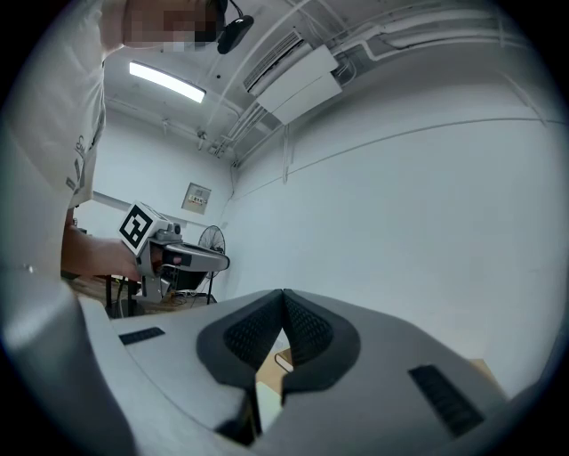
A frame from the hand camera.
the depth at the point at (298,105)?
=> approximately 1.28 m
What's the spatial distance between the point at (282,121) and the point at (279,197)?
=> approximately 1.05 m
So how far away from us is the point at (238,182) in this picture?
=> approximately 2.78 m
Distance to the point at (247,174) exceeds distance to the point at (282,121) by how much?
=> approximately 1.00 m
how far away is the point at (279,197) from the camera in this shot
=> approximately 1.56 m
